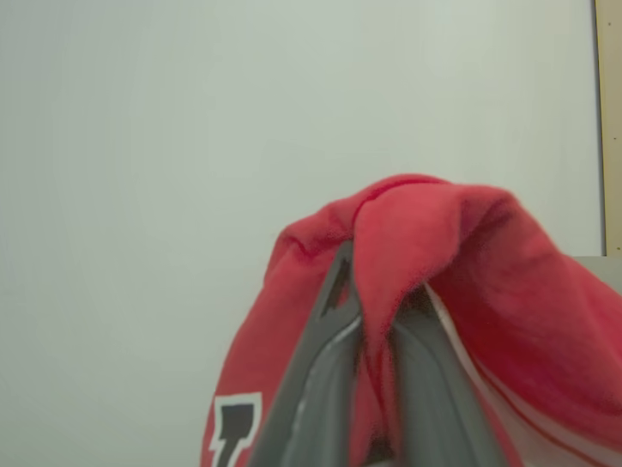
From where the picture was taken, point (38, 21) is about 46.5 cm away.
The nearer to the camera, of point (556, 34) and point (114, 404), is point (114, 404).
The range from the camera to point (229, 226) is 60.5 cm.
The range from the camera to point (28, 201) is 47.9 cm.
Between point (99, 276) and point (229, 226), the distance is 16.2 cm.
